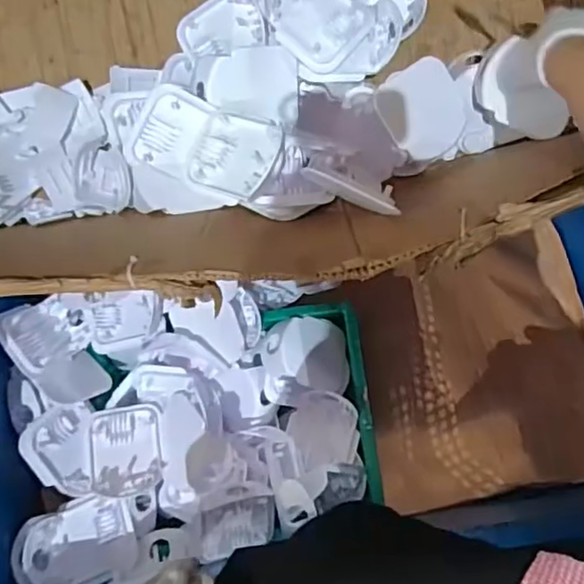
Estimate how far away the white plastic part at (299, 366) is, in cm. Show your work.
Opposite edges: (261, 360), (348, 360)
True size: about 11.0 cm
Apparent size = 348 - 261 = 87 px
Focal length: about 600 px
Depth = focal length * true size / apparent size = 600 * 11.0 / 87 = 75.9 cm
